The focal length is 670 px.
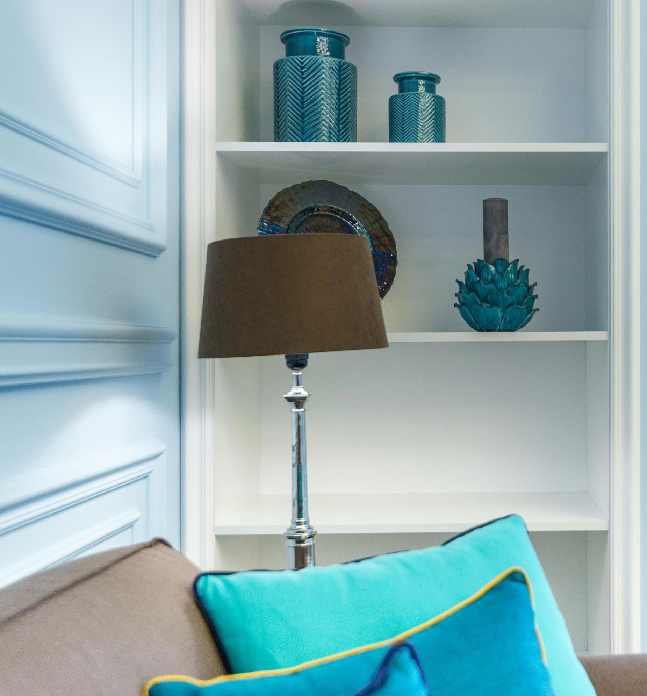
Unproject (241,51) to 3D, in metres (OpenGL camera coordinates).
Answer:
(-0.22, 0.79, -1.78)

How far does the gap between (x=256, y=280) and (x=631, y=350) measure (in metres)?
0.95

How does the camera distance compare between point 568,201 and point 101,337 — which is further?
point 568,201

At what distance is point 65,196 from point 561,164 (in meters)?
1.26

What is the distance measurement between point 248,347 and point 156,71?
2.19ft

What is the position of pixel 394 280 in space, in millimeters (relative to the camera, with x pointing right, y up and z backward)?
(203, 195, -1931)

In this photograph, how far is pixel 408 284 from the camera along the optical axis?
196cm

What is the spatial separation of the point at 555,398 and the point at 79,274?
1.41m

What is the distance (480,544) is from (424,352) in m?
1.20

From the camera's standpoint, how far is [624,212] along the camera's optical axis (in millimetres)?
1563

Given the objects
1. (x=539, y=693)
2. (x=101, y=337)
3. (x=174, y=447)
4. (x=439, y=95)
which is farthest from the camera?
(x=439, y=95)

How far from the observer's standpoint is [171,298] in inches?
58.2

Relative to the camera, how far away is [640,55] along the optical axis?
1596mm

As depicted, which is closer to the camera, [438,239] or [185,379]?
[185,379]

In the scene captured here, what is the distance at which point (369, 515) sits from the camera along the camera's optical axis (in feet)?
5.45

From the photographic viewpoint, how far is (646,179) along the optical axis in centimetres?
168

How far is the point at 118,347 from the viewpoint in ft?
3.83

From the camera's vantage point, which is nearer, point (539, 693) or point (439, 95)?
point (539, 693)

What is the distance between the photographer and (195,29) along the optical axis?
4.98 ft

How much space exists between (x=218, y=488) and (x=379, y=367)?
63 centimetres

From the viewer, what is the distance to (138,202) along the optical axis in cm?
128

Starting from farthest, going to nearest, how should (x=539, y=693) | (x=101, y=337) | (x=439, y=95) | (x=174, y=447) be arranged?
(x=439, y=95), (x=174, y=447), (x=101, y=337), (x=539, y=693)

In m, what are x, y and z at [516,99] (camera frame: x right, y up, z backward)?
(0.56, 0.72, -1.94)
